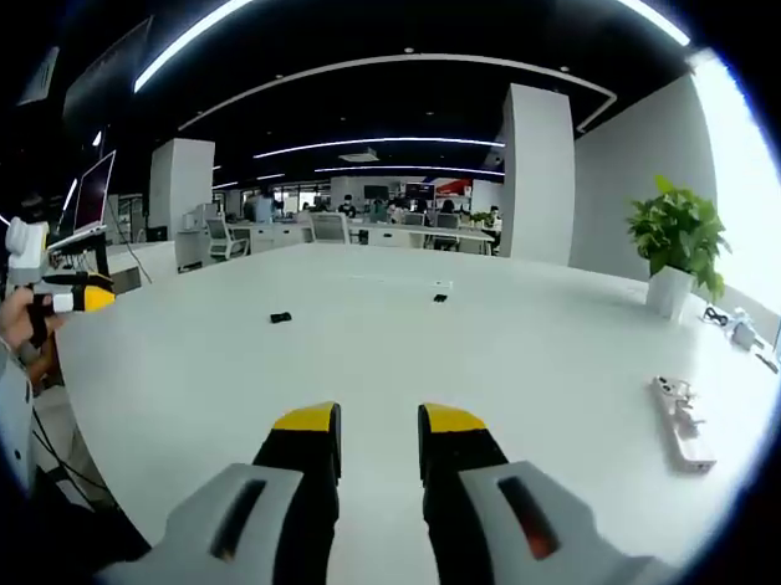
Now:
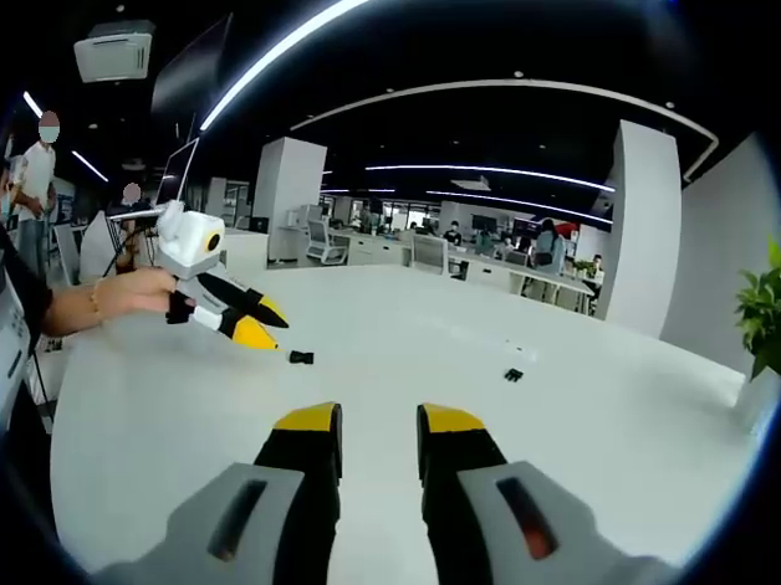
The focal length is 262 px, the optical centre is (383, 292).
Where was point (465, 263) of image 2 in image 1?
[365, 232]
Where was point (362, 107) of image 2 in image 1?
[250, 96]
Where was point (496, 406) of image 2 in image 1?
[437, 318]
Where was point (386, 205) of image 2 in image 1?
[276, 191]
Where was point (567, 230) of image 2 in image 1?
[460, 187]
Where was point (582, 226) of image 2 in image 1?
[475, 181]
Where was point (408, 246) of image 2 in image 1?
[307, 226]
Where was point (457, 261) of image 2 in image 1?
[355, 232]
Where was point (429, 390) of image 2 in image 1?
[385, 317]
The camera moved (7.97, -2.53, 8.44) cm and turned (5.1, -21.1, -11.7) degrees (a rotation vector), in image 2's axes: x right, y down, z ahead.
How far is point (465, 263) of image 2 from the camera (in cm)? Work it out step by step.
Same point in image 1: (365, 232)
Lens distortion: small
With the camera's turn undone = (365, 232) rotated by (-5.1, 21.1, 11.7) degrees = (474, 261)
Disparity in x = 474 − 465 = 9 px, too small to triangulate
Estimated depth ≈ 262.4 cm
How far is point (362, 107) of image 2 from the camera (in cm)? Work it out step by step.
Same point in image 1: (250, 96)
Lens distortion: too large to triangulate
Estimated depth ≈ 318.0 cm
